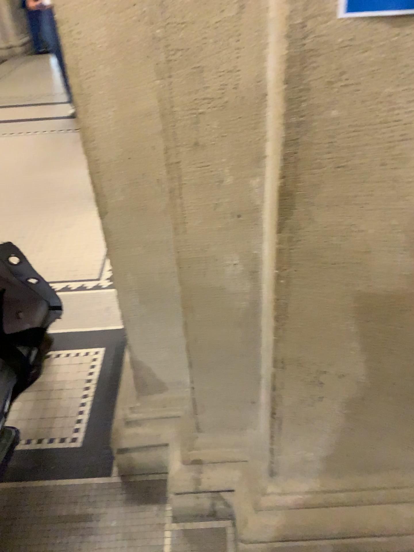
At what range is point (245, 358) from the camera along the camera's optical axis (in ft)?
3.63

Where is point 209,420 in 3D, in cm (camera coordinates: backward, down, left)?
(-124, 39, 0)

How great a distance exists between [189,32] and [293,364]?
24.6 inches

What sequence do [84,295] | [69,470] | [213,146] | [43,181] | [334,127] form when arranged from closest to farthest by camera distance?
1. [334,127]
2. [213,146]
3. [69,470]
4. [84,295]
5. [43,181]

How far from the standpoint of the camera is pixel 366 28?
0.58 meters

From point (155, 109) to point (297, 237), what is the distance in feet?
1.32

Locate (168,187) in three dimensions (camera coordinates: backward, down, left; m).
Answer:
(-0.85, -0.16, 0.07)

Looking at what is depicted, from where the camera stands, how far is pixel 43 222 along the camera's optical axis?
2963mm

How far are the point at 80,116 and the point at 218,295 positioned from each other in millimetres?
460

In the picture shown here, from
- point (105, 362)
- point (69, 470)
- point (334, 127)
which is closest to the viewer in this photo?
point (334, 127)

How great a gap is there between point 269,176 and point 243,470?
0.86m

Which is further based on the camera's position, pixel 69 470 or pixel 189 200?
pixel 69 470

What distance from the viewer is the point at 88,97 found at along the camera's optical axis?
899 mm

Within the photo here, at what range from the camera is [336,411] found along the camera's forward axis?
101 cm

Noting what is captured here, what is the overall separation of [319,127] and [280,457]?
31.4 inches

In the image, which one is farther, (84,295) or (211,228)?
(84,295)

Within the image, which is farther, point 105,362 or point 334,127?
point 105,362

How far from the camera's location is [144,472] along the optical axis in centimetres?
148

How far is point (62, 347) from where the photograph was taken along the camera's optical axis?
2.00m

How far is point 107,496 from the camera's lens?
4.72 feet

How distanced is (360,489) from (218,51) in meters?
1.06

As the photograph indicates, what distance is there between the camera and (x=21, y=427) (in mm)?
1665

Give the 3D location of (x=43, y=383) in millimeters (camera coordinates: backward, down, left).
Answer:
(-1826, 435, 654)
